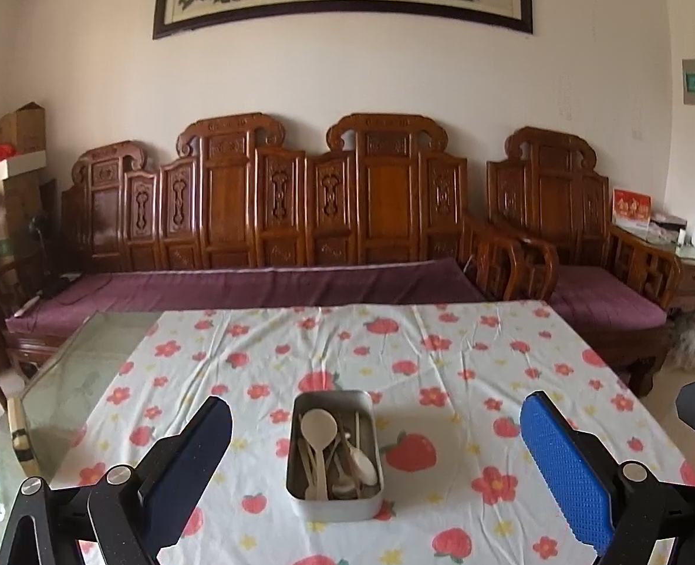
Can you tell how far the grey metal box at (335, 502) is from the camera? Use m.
0.367m
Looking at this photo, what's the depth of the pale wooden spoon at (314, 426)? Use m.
0.507m
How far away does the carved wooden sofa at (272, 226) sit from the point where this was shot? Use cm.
151.9cm
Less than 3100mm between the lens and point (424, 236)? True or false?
true
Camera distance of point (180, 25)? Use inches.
49.1in
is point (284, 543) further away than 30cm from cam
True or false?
true
